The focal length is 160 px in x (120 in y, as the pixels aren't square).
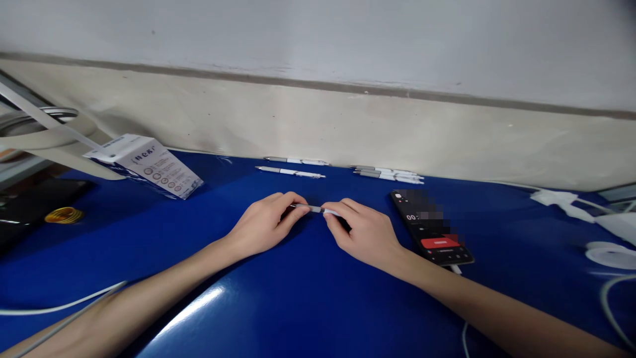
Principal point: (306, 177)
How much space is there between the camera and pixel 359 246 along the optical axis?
19.6 centimetres

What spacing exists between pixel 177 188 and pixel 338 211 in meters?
0.253

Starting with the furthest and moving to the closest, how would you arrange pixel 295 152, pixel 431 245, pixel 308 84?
pixel 295 152, pixel 431 245, pixel 308 84

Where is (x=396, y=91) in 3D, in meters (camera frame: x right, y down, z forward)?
(0.118, -0.151, 0.207)

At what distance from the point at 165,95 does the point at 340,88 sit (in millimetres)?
259

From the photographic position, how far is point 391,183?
0.325 meters

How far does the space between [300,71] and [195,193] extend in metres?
0.308

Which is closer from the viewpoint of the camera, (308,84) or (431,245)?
(308,84)

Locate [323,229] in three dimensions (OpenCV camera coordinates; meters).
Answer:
(0.024, 0.101, 0.228)

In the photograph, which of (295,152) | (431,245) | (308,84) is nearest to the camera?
(308,84)

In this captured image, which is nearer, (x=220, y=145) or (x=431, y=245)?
(x=431, y=245)

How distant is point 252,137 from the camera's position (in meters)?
0.308

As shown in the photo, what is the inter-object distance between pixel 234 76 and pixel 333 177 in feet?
0.862

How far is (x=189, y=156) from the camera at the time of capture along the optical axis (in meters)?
0.349

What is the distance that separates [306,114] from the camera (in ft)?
0.799

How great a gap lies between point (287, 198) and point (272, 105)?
7.33 inches

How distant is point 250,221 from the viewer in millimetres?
200

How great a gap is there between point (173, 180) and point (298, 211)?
20.0cm

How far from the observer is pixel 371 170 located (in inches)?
13.45

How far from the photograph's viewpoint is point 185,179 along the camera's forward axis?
0.842 feet

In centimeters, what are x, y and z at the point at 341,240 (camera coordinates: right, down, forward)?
(4.5, 11.3, 21.0)

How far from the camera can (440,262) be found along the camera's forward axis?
219 mm
